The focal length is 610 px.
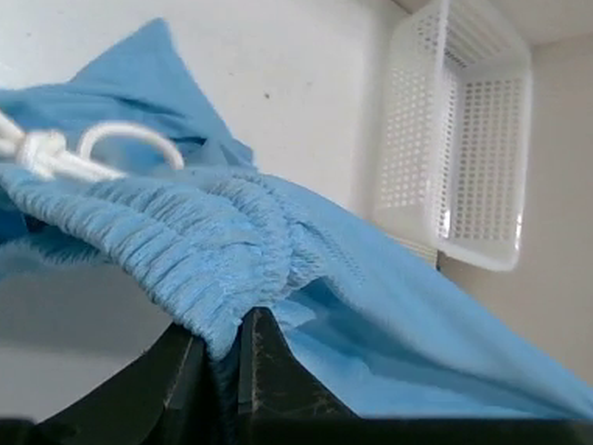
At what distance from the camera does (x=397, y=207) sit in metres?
0.78

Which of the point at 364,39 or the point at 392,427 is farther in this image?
the point at 364,39

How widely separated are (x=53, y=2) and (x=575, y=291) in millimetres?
736

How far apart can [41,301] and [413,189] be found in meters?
0.46

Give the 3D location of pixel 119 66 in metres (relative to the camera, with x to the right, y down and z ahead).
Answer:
(-0.155, -0.137, 0.531)

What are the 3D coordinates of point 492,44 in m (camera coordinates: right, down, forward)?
(0.280, -0.255, 0.909)

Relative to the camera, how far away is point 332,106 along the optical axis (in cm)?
75.9

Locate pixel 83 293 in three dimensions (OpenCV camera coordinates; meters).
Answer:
(-0.181, 0.060, 0.505)

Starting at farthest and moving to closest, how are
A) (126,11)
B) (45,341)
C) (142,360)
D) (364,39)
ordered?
(364,39) → (126,11) → (45,341) → (142,360)

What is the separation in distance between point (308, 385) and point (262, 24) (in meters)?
0.63

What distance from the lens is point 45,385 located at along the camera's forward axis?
480 mm

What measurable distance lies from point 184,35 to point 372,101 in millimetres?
310

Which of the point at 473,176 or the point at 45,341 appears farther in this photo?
the point at 473,176

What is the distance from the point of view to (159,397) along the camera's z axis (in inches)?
3.38

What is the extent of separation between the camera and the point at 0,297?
45.5cm

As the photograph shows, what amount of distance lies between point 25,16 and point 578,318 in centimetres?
75.9

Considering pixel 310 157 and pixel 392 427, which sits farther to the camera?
pixel 310 157

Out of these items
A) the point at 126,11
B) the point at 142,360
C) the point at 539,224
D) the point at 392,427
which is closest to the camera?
the point at 392,427

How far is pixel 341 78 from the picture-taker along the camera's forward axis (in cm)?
77.3

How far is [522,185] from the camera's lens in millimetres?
917

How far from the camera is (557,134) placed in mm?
916

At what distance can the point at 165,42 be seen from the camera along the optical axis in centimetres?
57.1

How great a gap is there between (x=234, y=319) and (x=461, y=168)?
0.88 metres
